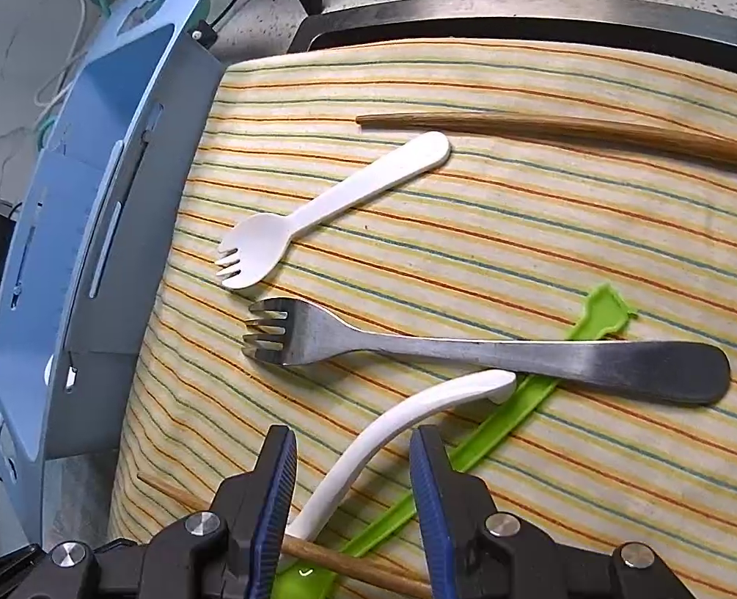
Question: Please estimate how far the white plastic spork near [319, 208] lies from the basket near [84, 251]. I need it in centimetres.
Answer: Roughly 11.6 centimetres.

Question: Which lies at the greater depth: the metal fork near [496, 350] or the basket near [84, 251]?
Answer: Probably the basket.

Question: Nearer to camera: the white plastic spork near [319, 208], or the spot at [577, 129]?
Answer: It's the spot at [577, 129].

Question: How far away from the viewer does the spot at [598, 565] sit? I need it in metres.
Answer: Roughly 0.067 metres.

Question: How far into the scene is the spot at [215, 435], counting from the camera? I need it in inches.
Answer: That's 7.2 inches.

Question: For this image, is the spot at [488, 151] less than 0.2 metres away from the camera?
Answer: Yes

